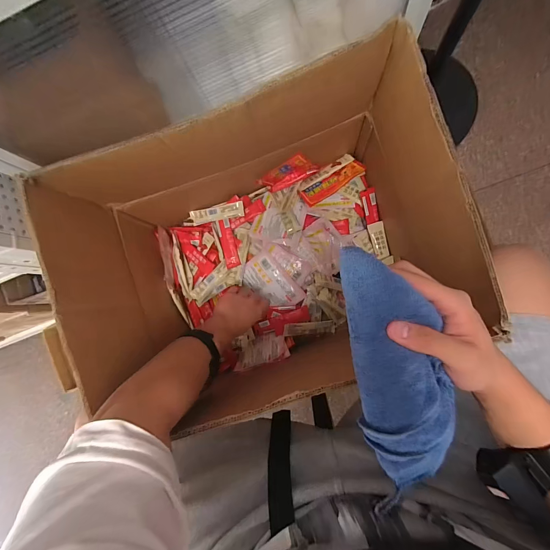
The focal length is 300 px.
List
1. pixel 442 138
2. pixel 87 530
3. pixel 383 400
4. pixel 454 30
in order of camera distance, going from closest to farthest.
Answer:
pixel 87 530
pixel 383 400
pixel 442 138
pixel 454 30

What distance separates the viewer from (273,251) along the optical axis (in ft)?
2.32

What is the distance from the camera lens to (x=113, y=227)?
22.62 inches

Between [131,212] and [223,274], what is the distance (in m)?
0.23

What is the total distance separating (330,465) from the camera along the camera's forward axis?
42.2 centimetres

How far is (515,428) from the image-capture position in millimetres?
271

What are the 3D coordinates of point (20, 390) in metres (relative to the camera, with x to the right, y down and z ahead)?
(-0.947, 0.431, 1.128)

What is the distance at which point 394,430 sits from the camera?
0.843 ft

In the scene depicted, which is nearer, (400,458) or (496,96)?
(400,458)

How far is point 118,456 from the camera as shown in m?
0.26

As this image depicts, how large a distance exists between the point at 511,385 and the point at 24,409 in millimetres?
1531

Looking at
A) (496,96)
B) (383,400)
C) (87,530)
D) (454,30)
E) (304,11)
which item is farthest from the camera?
(496,96)

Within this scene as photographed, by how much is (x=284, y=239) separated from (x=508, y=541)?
572mm

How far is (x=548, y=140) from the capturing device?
0.92 m

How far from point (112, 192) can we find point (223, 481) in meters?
0.48

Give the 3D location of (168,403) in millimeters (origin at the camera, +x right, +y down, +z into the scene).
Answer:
(-118, 143, 334)

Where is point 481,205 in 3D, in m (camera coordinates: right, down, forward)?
(0.646, -0.216, 0.945)

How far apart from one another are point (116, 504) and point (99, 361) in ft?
0.81

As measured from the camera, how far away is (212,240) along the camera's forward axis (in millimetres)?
750

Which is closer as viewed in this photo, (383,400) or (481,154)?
(383,400)

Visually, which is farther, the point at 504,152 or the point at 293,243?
the point at 504,152

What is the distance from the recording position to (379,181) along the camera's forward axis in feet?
2.06

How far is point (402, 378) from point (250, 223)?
55.0cm
